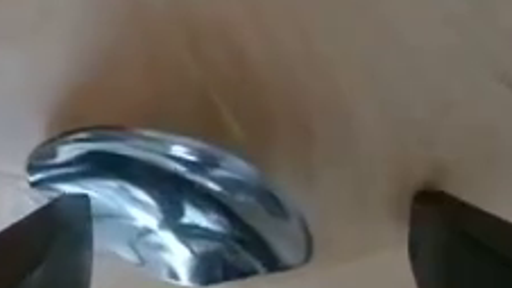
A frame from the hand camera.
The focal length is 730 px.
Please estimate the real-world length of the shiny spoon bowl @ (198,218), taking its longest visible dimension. I'd guess 0.047 meters.
